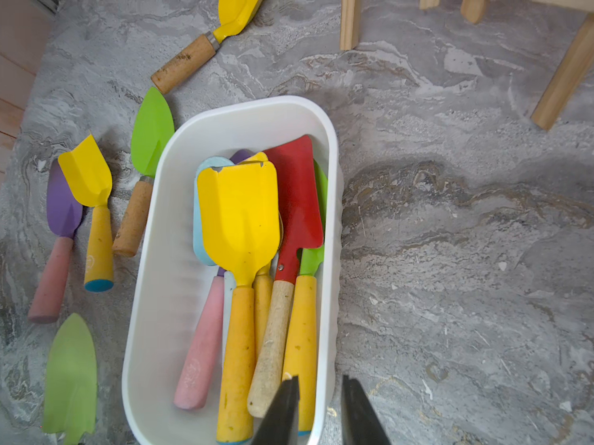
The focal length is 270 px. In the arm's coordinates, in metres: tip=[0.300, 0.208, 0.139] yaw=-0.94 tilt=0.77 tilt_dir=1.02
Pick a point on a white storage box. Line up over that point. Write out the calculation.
White storage box: at (174, 433)
Where the gripper would land: (380, 347)
Offset right in the image ≈ -0.136 m
Offset up in the image ≈ -0.053 m
Image right, in the arm's axes = (cos(yaw), sin(yaw)) = (cos(-0.94), sin(-0.94)) = (0.590, -0.808)
Image up, in the arm's axes = (-sin(yaw), cos(yaw)) = (0.808, 0.590)
Move = offset right × image right + offset up × image up = -0.136 × (0.590, -0.808) + (-0.053) × (0.808, 0.590) = (-0.123, 0.079) m
Target = tip + move = (0.300, 0.208) + (-0.123, 0.079) = (0.177, 0.287) m
Distance to move = √((-0.123)² + 0.079²) = 0.146 m
Already lined up (within 0.02 m)? 0.146 ≥ 0.02, so no
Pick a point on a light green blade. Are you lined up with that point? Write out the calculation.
Light green blade: at (72, 374)
Where the gripper would land: (380, 347)
Offset right in the image ≈ -0.251 m
Offset up in the image ≈ -0.026 m
Image right, in the arm's axes = (cos(yaw), sin(yaw)) = (cos(-0.94), sin(-0.94)) = (0.590, -0.808)
Image up, in the arm's axes = (-sin(yaw), cos(yaw)) = (0.808, 0.590)
Move = offset right × image right + offset up × image up = -0.251 × (0.590, -0.808) + (-0.026) × (0.808, 0.590) = (-0.169, 0.187) m
Target = tip + move = (0.300, 0.208) + (-0.169, 0.187) = (0.131, 0.395) m
Distance to move = √((-0.169)² + 0.187²) = 0.252 m
Lined up (within 0.02 m)? 0.252 ≥ 0.02, so no
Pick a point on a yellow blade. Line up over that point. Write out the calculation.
Yellow blade: at (237, 190)
Where the gripper would land: (380, 347)
Offset right in the image ≈ -0.112 m
Offset up in the image ≈ 0.120 m
Image right, in the arm's axes = (cos(yaw), sin(yaw)) = (cos(-0.94), sin(-0.94)) = (0.590, -0.808)
Image up, in the arm's axes = (-sin(yaw), cos(yaw)) = (0.808, 0.590)
Move = offset right × image right + offset up × image up = -0.112 × (0.590, -0.808) + 0.120 × (0.808, 0.590) = (0.031, 0.161) m
Target = tip + move = (0.300, 0.208) + (0.031, 0.161) = (0.331, 0.369) m
Distance to move = √(0.031² + 0.161²) = 0.164 m
Already lined up (within 0.02 m)? 0.164 ≥ 0.02, so no
